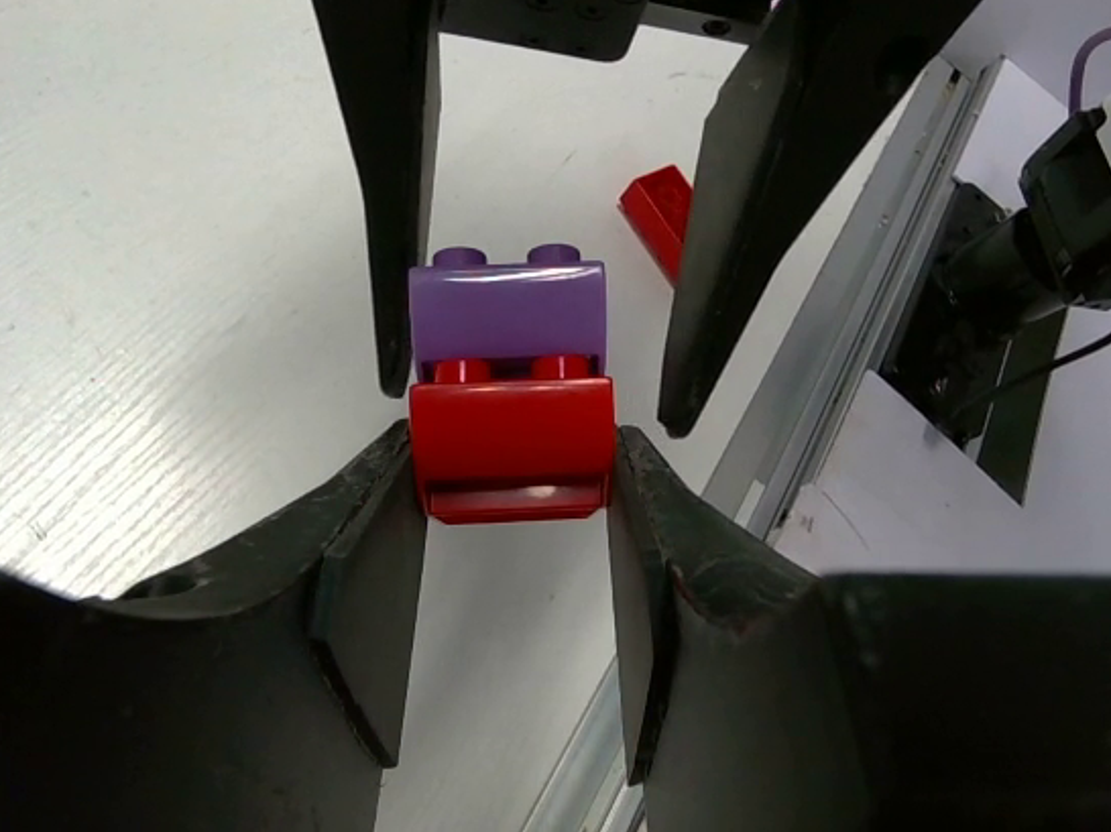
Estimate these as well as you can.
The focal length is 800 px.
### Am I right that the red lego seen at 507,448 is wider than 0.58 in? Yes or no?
yes

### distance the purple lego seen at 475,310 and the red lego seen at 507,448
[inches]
It comes to 0.9 in.

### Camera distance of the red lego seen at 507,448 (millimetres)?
Estimated at 125 mm.

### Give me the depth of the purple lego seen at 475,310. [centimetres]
Maybe 12.8 cm.

